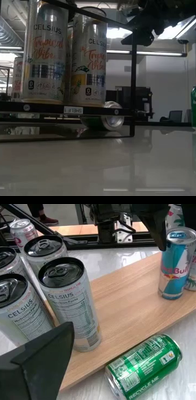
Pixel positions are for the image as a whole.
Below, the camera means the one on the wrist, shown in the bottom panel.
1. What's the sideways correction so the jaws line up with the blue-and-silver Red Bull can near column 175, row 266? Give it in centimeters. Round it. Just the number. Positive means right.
9
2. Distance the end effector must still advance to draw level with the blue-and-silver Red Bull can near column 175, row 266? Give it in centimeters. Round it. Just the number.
20
